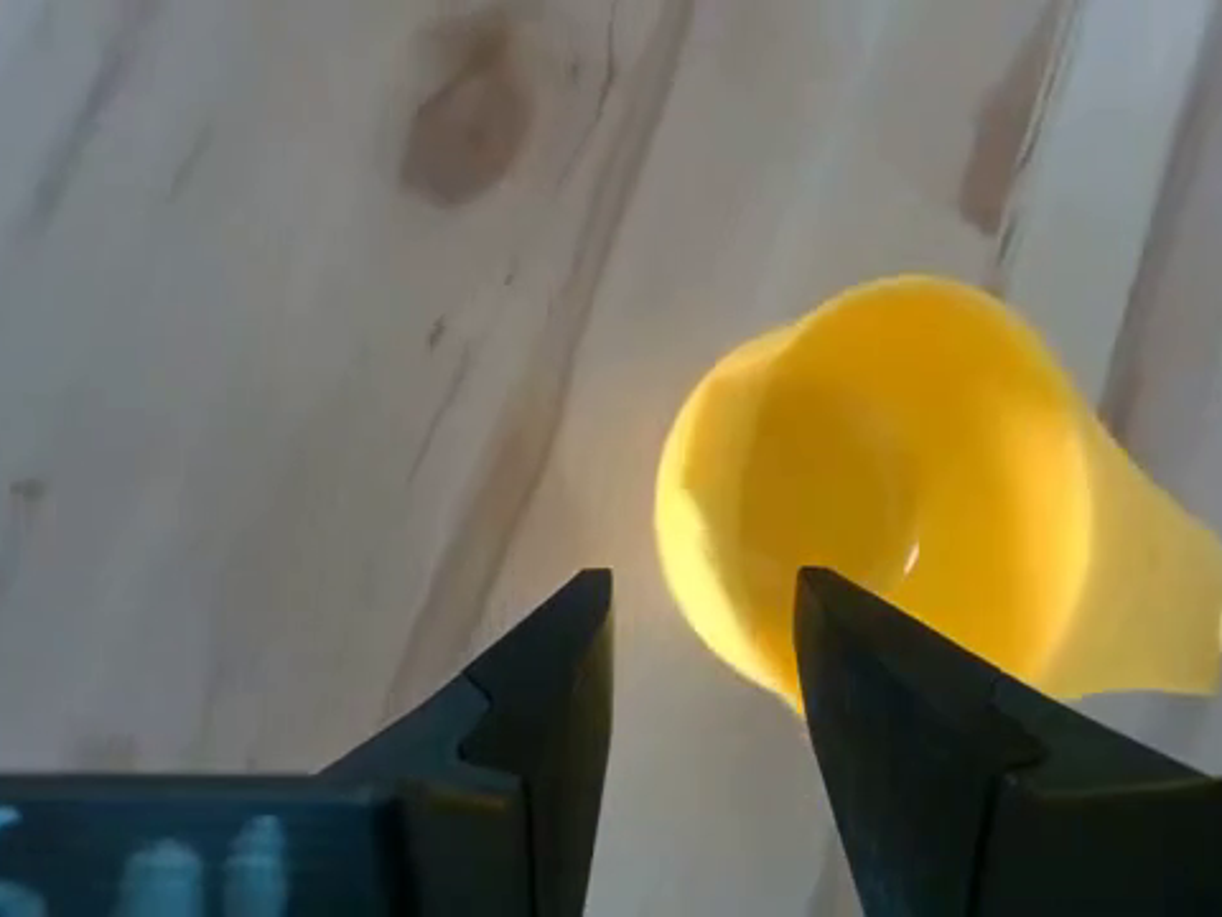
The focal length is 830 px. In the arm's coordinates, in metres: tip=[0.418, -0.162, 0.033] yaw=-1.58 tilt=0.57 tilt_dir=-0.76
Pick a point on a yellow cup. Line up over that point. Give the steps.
Yellow cup: pixel (892, 449)
Going straight down, the gripper lands at: (605, 584)
Error right in the picture ≈ 0.050 m
Error up in the picture ≈ 0.024 m
Picture right, in the arm's axes = (cos(yaw), sin(yaw)) = (cos(-1.58), sin(-1.58)) = (-0.009, -1.000)
Picture up, in the arm's axes = (-sin(yaw), cos(yaw)) = (1.000, -0.009)
Move = error right × picture right + error up × picture up = 0.050 × (-0.009, -1.000) + 0.024 × (1.000, -0.009) = (0.024, -0.050) m
New position = tip + move = (0.418, -0.162) + (0.024, -0.050) = (0.442, -0.212) m
Length of the move = √(0.024² + (-0.050)²) = 0.055 m
Lined up to begin with (within 0.02 m)? 0.055 ≥ 0.02, so no
